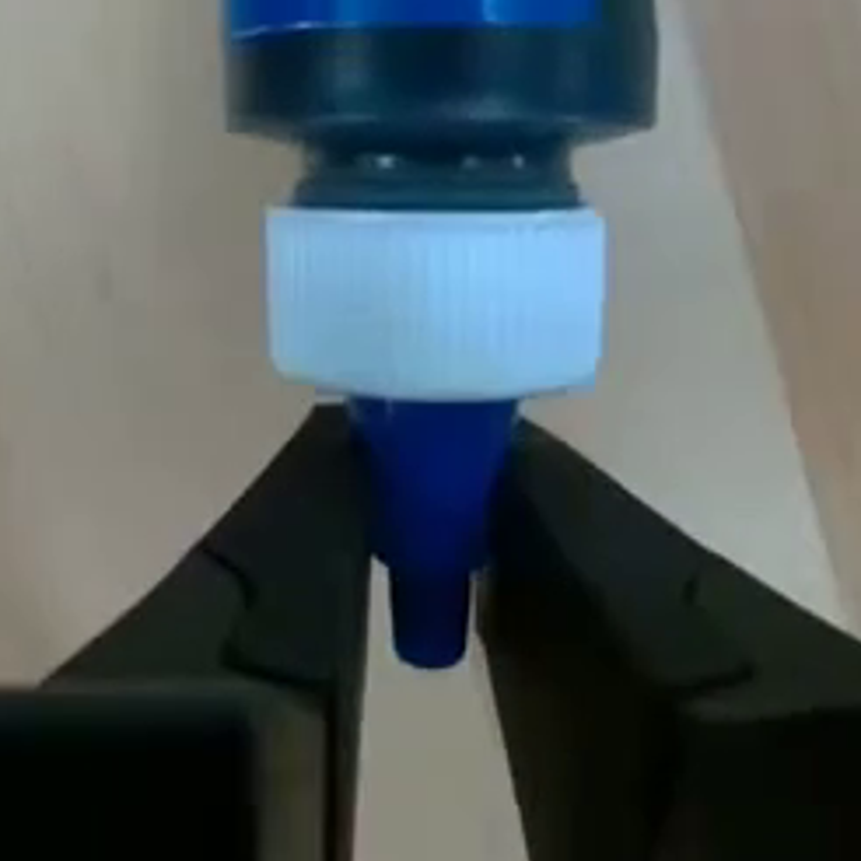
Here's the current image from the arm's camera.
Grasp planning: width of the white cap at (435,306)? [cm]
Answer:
1.4 centimetres
